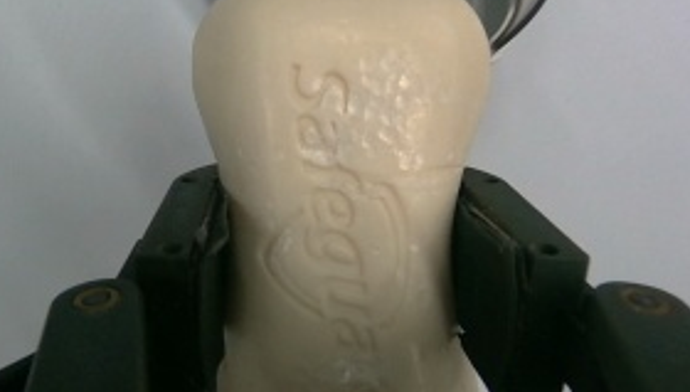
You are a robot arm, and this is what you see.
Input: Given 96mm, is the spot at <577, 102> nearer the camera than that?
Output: No.
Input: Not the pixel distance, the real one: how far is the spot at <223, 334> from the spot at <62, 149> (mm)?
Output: 144mm.
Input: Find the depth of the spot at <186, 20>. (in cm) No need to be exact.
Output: 20cm.
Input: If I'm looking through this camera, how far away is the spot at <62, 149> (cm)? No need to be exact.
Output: 19cm.
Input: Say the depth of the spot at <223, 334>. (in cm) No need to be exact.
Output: 8cm.
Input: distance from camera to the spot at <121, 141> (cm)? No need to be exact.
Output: 20cm.
